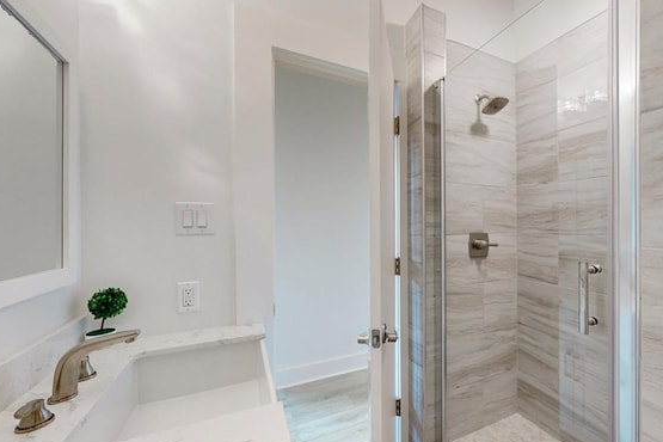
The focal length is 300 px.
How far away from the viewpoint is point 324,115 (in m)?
2.52

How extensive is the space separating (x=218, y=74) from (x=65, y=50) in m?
0.46

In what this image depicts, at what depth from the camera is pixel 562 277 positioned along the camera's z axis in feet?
4.49

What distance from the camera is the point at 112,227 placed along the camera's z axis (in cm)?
114

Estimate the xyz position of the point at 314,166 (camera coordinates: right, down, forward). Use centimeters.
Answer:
(-13, -44, 249)

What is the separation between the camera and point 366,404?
6.64 ft

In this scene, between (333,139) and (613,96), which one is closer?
(613,96)

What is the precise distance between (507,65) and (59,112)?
1.83 metres

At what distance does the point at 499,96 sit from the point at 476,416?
1.59 metres

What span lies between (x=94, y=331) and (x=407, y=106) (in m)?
1.51

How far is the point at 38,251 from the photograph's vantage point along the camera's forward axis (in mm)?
863

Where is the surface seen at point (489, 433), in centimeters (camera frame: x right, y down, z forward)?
(79, 106, 145)

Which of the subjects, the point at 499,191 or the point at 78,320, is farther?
the point at 499,191

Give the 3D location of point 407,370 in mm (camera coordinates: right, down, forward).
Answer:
(357, 691, 1368)

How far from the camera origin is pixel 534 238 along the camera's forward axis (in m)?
1.46

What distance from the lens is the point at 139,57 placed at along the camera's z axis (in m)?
1.18

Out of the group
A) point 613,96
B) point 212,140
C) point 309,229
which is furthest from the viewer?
point 309,229

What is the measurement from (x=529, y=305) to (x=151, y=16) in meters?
2.10

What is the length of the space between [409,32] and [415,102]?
0.35 m

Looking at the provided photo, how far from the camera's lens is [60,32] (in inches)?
39.0

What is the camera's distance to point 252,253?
128 cm

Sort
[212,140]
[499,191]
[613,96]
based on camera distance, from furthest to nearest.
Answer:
[499,191] → [212,140] → [613,96]

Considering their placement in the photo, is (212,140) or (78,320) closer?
(78,320)
